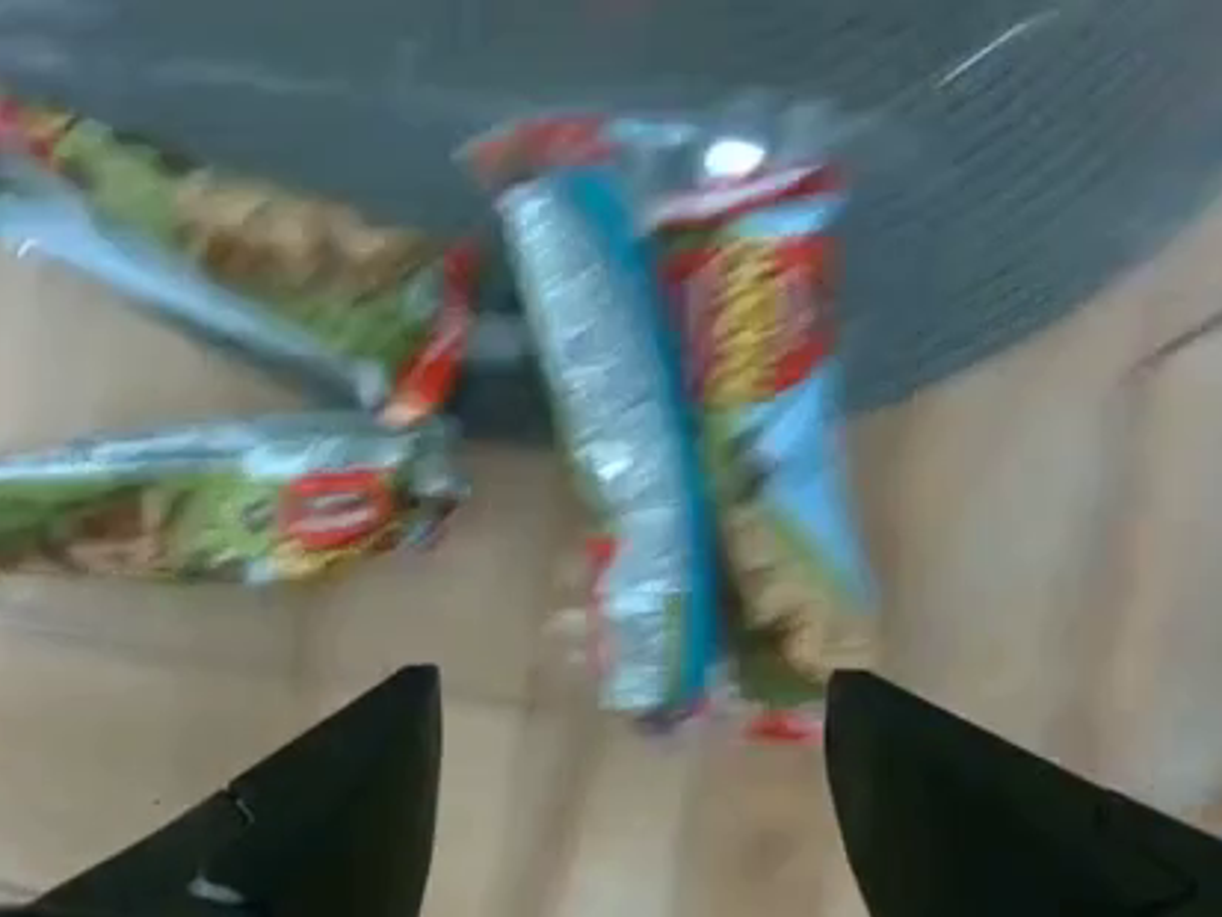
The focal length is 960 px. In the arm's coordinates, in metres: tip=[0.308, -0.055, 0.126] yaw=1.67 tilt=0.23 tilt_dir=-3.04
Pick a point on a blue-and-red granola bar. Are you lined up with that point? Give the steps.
Blue-and-red granola bar: at (693, 415)
Where the gripper would land: (596, 578)
Error right in the picture: about 0.019 m
Error up in the picture: about 0.034 m
Picture right, in the arm's axes = (cos(yaw), sin(yaw)) = (cos(1.67), sin(1.67)) = (-0.099, 0.995)
Picture up, in the arm's axes = (-sin(yaw), cos(yaw)) = (-0.995, -0.099)
Move = error right * picture right + error up * picture up = 0.019 * (-0.099, 0.995) + 0.034 * (-0.995, -0.099) = (-0.036, 0.016) m
Goal = tip + move = (0.308, -0.055) + (-0.036, 0.016) = (0.272, -0.039) m
Distance to move = sqrt((-0.036)^2 + 0.016^2) = 0.039 m
Lined up (within 0.02 m)? 0.039 >= 0.02, so no
